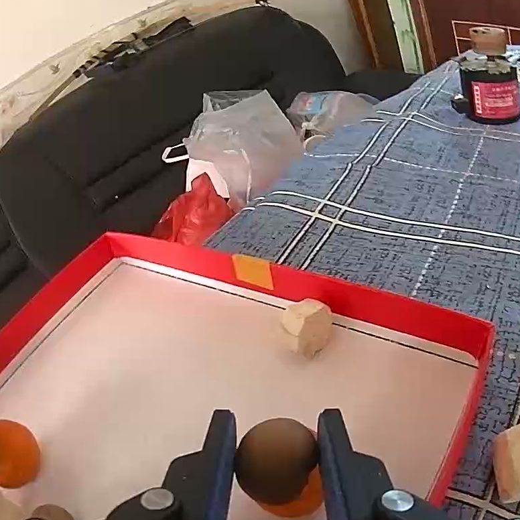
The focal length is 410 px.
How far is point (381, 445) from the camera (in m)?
0.155
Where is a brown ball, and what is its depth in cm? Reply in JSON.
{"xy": [277, 460], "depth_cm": 10.9}
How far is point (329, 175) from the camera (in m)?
0.299
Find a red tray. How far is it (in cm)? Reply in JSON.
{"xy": [462, 386], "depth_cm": 16.0}
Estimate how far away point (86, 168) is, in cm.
86.1
